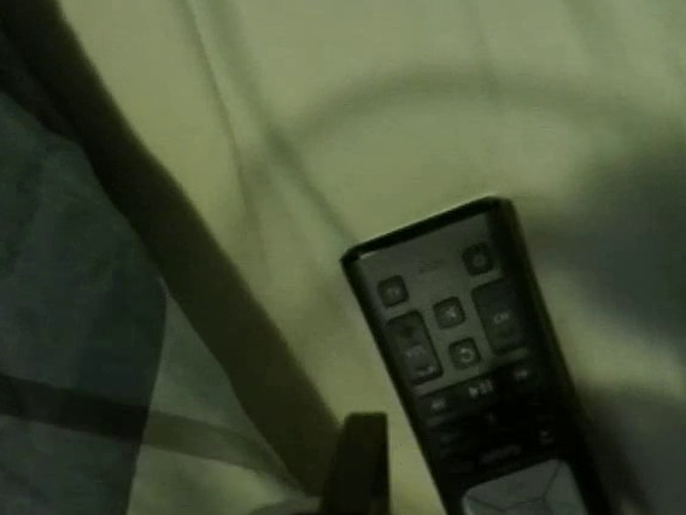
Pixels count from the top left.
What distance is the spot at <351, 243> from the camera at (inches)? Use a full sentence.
The spot at <351, 243> has a depth from the camera of 10.9 in.
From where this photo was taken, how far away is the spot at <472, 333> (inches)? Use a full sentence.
Looking through the camera, the spot at <472, 333> is about 9.9 in away.
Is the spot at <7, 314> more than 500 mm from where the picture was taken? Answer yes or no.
no
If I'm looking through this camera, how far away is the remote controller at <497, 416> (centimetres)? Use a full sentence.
The remote controller at <497, 416> appears at a camera distance of 24.9 cm.
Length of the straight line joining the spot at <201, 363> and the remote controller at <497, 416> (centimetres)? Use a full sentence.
A string stretched from the spot at <201, 363> to the remote controller at <497, 416> would measure 8.3 cm.
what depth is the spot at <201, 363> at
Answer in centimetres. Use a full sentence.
From the lens, the spot at <201, 363> is about 24.1 cm away.
